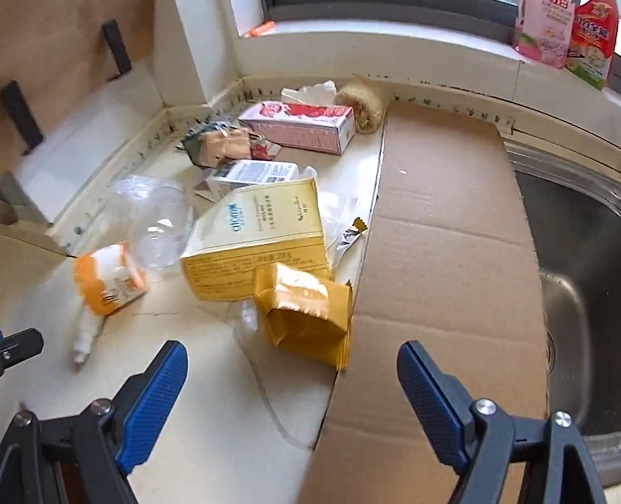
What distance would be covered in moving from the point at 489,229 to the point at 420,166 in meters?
0.10

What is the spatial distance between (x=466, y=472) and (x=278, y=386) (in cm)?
15.1

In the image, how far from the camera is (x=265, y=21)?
422mm

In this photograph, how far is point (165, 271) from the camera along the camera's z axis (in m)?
0.25

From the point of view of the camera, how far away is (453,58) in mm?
318

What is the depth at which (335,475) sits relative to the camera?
14.3cm

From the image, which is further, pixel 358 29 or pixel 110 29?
pixel 358 29

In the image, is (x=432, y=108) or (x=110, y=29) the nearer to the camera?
(x=110, y=29)

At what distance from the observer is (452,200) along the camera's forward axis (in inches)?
10.29

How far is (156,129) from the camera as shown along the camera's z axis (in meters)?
0.38

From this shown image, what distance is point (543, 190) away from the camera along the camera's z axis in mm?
318

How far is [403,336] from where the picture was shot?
0.19 metres

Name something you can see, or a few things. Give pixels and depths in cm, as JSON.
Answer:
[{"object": "cardboard sheet", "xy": [441, 242], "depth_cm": 23.4}]

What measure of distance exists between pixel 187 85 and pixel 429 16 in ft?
1.28

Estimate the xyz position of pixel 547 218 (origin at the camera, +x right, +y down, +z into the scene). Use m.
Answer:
(0.345, -0.050, 0.344)

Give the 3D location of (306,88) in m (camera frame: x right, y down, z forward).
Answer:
(-0.003, -0.212, 0.357)

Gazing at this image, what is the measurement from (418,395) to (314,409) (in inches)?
4.04

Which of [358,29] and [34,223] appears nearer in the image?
[34,223]
